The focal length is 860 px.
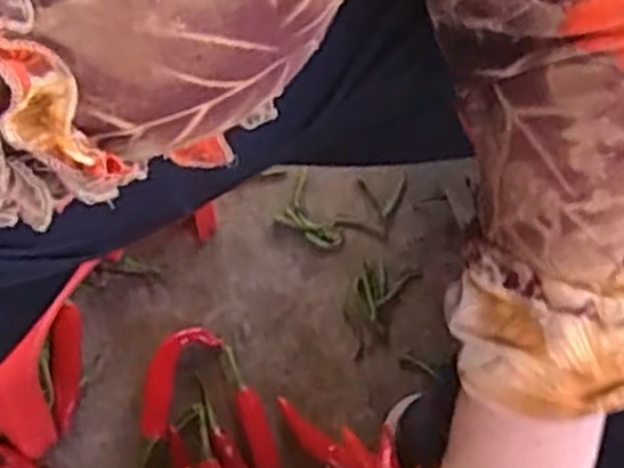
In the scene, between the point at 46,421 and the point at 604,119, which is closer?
the point at 604,119

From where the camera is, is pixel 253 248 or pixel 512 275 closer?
pixel 512 275

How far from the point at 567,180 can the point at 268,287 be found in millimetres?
362

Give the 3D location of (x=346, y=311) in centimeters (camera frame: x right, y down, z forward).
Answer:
(2.5, 5.7, 63.1)

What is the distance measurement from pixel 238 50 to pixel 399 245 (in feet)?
1.49

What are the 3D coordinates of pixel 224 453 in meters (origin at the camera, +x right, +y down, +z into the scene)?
(-0.057, 0.142, 0.555)

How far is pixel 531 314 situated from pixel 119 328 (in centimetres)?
36.4

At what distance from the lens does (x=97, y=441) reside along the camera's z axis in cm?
56.4

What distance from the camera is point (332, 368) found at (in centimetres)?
61.0

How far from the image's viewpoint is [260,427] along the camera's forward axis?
0.57 meters

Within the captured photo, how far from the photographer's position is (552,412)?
32.6 cm

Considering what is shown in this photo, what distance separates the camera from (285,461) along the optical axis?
0.57m

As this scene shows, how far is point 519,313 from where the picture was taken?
324mm

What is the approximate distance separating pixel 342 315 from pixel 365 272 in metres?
0.04

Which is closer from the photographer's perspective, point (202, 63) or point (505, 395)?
point (202, 63)

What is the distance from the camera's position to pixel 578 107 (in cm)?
29.0

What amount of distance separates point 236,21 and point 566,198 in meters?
0.14

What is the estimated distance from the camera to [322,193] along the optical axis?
67.8 cm

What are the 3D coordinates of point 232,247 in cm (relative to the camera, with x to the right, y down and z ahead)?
(-6.1, 1.0, 64.9)

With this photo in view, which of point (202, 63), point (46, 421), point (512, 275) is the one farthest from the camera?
point (46, 421)

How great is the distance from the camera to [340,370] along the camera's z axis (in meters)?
0.61

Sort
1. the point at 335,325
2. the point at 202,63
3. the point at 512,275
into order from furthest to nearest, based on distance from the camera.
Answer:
1. the point at 335,325
2. the point at 512,275
3. the point at 202,63

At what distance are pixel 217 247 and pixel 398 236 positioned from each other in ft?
0.46
